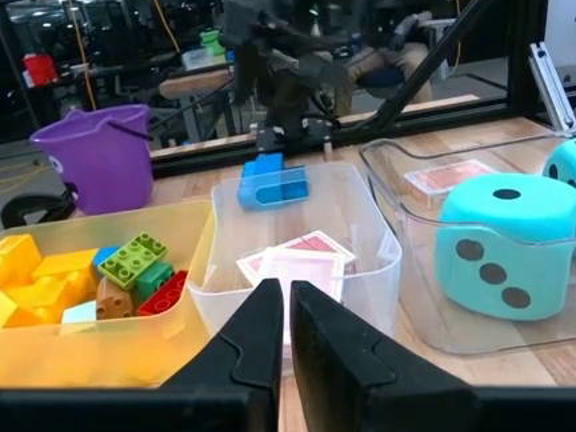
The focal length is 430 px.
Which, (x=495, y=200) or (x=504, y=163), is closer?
(x=495, y=200)

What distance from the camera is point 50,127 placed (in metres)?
0.61

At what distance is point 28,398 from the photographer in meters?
0.03

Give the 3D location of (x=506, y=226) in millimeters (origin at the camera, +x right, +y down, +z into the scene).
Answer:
(140, 7, 292)

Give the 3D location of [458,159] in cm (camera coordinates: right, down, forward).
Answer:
(21.9, -7.3, 58.6)

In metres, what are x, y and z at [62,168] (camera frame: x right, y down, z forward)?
(-0.315, -0.066, 0.574)

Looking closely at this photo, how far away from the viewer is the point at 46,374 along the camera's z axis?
0.30 meters

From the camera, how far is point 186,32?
4.20 m

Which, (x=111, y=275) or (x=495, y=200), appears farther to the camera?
(x=111, y=275)

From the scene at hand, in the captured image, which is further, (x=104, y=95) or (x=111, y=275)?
(x=104, y=95)

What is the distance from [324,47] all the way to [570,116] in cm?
39.3

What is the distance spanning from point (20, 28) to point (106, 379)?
4.88m

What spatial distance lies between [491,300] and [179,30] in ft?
14.72

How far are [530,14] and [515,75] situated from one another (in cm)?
8.6

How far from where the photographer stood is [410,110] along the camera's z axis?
793mm

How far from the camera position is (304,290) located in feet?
0.32

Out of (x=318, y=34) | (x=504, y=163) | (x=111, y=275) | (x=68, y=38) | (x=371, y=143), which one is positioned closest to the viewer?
(x=111, y=275)

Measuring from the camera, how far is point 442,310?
0.29 meters

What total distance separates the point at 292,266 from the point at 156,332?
120 millimetres

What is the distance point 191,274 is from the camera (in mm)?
308

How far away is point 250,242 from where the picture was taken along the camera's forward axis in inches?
17.94

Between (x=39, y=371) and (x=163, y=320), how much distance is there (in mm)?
112

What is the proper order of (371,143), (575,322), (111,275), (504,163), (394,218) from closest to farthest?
(575,322) → (111,275) → (394,218) → (504,163) → (371,143)
